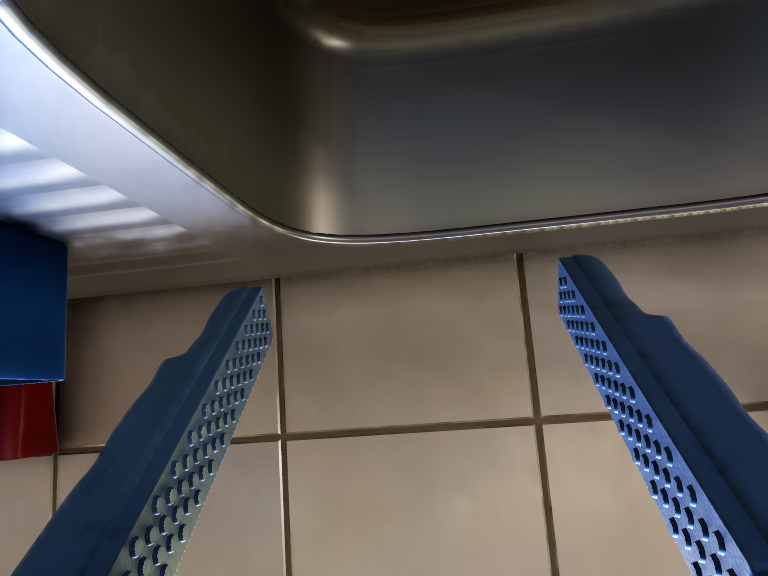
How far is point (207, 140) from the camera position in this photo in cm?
29.5

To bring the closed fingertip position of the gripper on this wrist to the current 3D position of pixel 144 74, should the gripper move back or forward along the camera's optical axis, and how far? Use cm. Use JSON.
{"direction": "forward", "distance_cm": 7.1}

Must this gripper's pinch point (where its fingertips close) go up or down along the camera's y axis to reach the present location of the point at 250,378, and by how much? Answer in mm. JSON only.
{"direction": "down", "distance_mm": 19}

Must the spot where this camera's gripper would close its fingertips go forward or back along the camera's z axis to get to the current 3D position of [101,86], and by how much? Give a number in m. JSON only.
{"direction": "forward", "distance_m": 0.043}

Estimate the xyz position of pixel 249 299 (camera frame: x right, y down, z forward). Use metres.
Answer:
(-0.036, 0.003, 0.160)

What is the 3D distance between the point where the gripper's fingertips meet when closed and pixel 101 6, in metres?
0.154

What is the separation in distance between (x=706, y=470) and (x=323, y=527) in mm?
441

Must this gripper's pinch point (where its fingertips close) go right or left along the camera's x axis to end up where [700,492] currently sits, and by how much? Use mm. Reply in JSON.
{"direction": "right", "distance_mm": 36}

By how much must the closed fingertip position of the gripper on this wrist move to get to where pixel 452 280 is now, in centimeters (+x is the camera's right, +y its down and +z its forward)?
(5.0, -0.9, 33.1)

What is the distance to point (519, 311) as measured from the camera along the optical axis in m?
0.487

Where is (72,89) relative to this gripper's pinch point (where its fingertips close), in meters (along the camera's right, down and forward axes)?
(-0.111, -0.069, 0.032)

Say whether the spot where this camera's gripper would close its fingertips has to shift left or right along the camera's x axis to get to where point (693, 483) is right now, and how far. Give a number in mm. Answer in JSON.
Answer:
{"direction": "right", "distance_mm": 37}

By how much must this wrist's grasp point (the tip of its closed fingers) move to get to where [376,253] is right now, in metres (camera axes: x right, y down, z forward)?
(-0.013, -0.029, 0.291)

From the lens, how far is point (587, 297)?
138 millimetres

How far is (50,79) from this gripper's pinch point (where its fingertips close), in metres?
0.137

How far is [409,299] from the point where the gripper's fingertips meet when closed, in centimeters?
33.5

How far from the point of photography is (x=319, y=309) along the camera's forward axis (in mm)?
513

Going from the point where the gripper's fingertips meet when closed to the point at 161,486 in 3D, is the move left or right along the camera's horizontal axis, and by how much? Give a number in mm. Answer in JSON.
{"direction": "left", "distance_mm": 44}

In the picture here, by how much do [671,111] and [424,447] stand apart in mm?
307

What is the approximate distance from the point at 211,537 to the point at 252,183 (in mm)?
310
